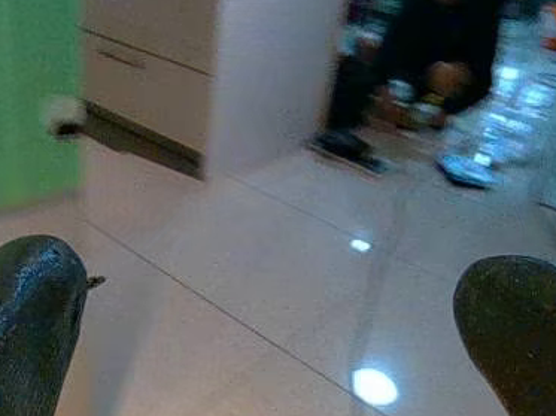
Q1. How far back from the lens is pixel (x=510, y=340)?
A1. 9.0 centimetres

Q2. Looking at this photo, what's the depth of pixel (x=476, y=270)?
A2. 10.1 centimetres

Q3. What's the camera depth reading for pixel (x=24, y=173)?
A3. 57.8 centimetres

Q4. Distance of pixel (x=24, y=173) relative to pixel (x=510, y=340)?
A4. 56.7 centimetres

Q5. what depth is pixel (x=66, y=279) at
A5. 8.9 centimetres

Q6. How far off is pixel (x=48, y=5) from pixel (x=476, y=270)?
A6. 52.9 centimetres

